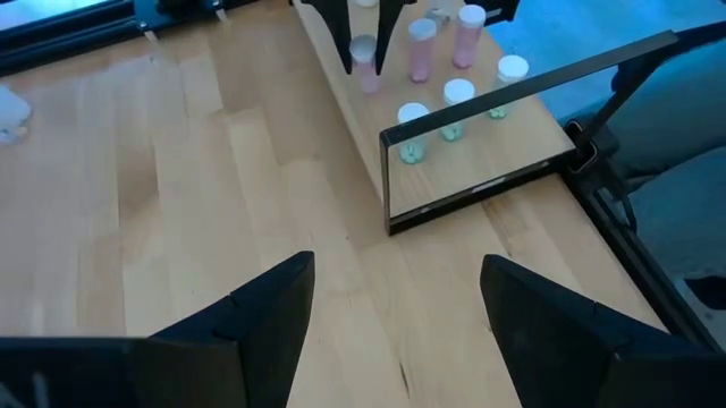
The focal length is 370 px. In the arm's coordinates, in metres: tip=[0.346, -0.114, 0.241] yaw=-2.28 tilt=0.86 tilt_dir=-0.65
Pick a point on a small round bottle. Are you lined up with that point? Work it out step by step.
Small round bottle: at (364, 41)
Going straight down, the gripper lands at: (399, 363)
Error right in the picture ≈ -0.019 m
Error up in the picture ≈ 0.262 m
Picture right, in the arm's axes = (cos(yaw), sin(yaw)) = (cos(-2.28), sin(-2.28)) = (-0.651, -0.759)
Picture up, in the arm's axes = (-sin(yaw), cos(yaw)) = (0.759, -0.651)
Move = error right * picture right + error up * picture up = -0.019 * (-0.651, -0.759) + 0.262 * (0.759, -0.651) = (0.211, -0.156) m
Target = tip + move = (0.346, -0.114) + (0.211, -0.156) = (0.557, -0.270) m
Distance to move = sqrt(0.211^2 + (-0.156)^2) = 0.262 m
Lined up (within 0.02 m)? 0.262 >= 0.02, so no
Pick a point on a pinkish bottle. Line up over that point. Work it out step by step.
Pinkish bottle: at (467, 44)
Going straight down, the gripper lands at: (399, 363)
Error right in the picture ≈ 0.086 m
Error up in the picture ≈ 0.298 m
Picture right, in the arm's axes = (cos(yaw), sin(yaw)) = (cos(-2.28), sin(-2.28)) = (-0.651, -0.759)
Picture up, in the arm's axes = (-sin(yaw), cos(yaw)) = (0.759, -0.651)
Move = error right * picture right + error up * picture up = 0.086 * (-0.651, -0.759) + 0.298 * (0.759, -0.651) = (0.170, -0.259) m
Target = tip + move = (0.346, -0.114) + (0.170, -0.259) = (0.516, -0.373) m
Distance to move = sqrt(0.170^2 + (-0.259)^2) = 0.310 m
Already lined up (within 0.02 m)? 0.310 >= 0.02, so no
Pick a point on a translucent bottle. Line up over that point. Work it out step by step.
Translucent bottle: at (513, 68)
Going straight down, the gripper lands at: (399, 363)
Error right in the picture ≈ 0.112 m
Error up in the picture ≈ 0.228 m
Picture right, in the arm's axes = (cos(yaw), sin(yaw)) = (cos(-2.28), sin(-2.28)) = (-0.651, -0.759)
Picture up, in the arm's axes = (-sin(yaw), cos(yaw)) = (0.759, -0.651)
Move = error right * picture right + error up * picture up = 0.112 * (-0.651, -0.759) + 0.228 * (0.759, -0.651) = (0.100, -0.233) m
Target = tip + move = (0.346, -0.114) + (0.100, -0.233) = (0.446, -0.347) m
Distance to move = sqrt(0.100^2 + (-0.233)^2) = 0.254 m
Already lined up (within 0.02 m)? 0.254 >= 0.02, so no
